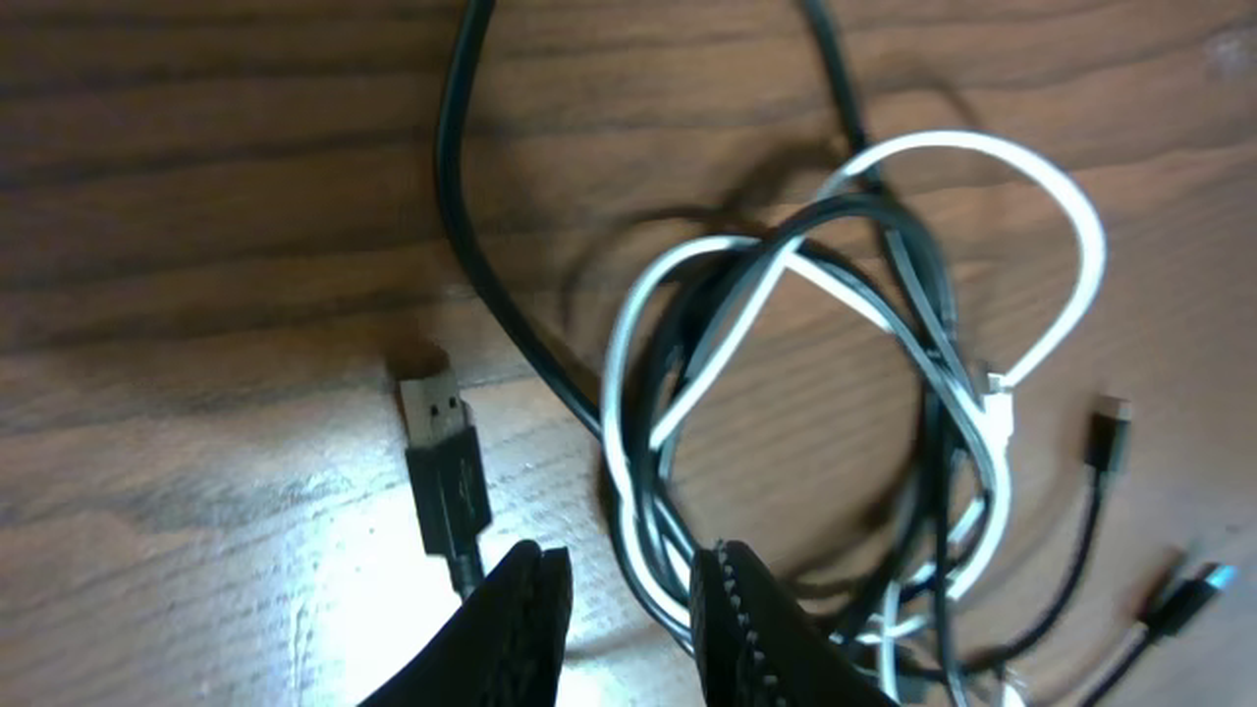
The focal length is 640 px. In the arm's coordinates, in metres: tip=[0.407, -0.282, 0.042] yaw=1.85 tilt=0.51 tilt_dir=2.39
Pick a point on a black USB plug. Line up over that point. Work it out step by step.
Black USB plug: pixel (442, 452)
Spot straight below the gripper: (532, 468)
Error right in the picture ≈ -0.020 m
Error up in the picture ≈ 0.008 m
Picture right, in the arm's axes = (cos(yaw), sin(yaw)) = (cos(1.85), sin(1.85)) = (-0.276, 0.961)
Picture up, in the arm's axes = (-sin(yaw), cos(yaw)) = (-0.961, -0.276)
Move = error right × picture right + error up × picture up = -0.020 × (-0.276, 0.961) + 0.008 × (-0.961, -0.276) = (-0.002, -0.021) m
Goal = tip + move = (0.407, -0.282) + (-0.002, -0.021) = (0.405, -0.303) m
Distance to move = √((-0.002)² + (-0.021)²) = 0.021 m
Lined up before the move (within 0.02 m)? 0.021 ≥ 0.02, so no
